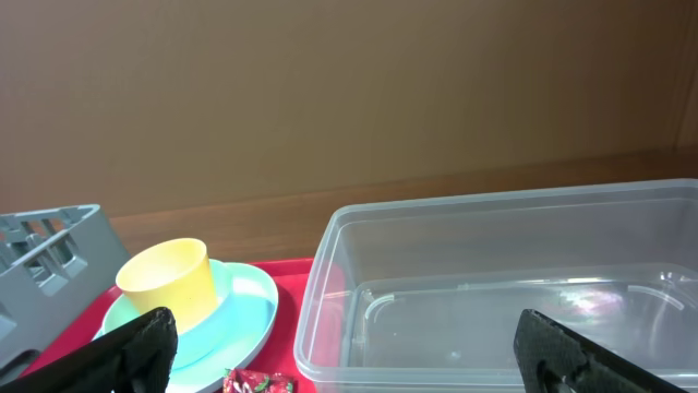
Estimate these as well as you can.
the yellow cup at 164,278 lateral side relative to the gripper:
Left
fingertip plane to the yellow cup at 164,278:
7.1 inches
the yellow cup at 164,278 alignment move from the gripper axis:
6.4 inches to the left, 5.0 inches down
